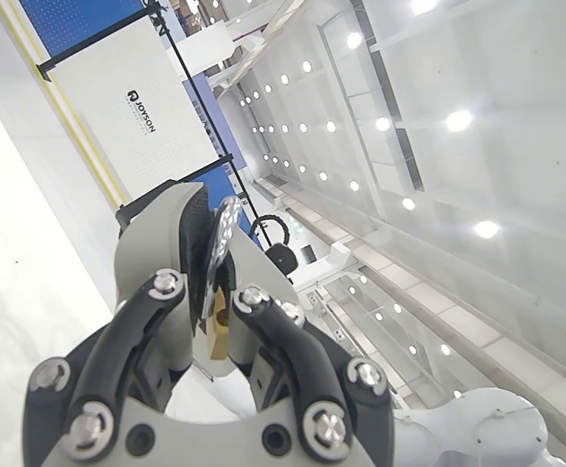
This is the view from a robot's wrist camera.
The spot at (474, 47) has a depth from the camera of 5.42 m.
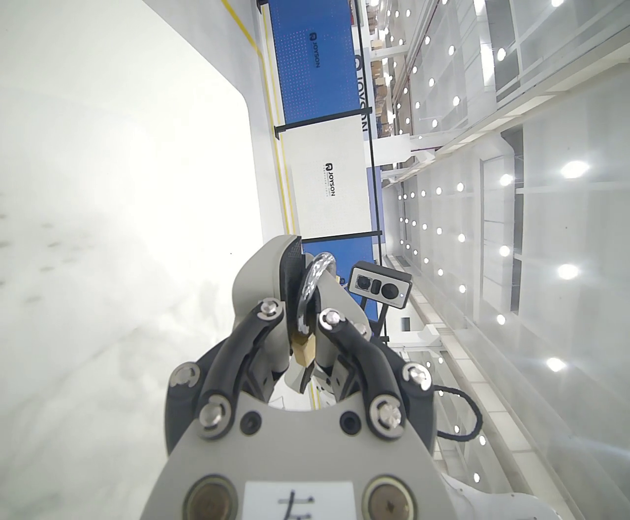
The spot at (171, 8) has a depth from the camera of 1.18 m.
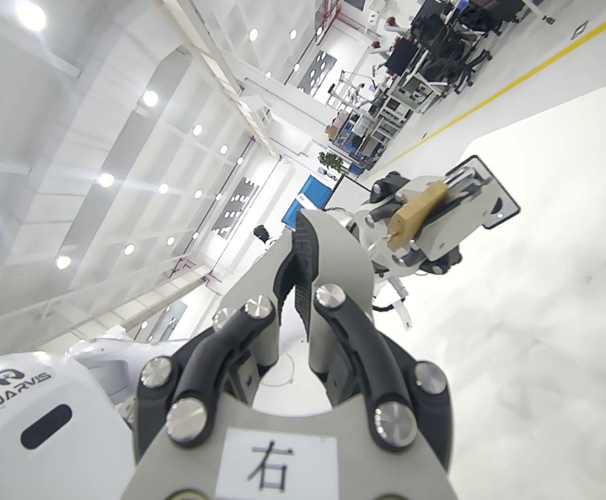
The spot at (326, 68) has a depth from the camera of 6.50 m.
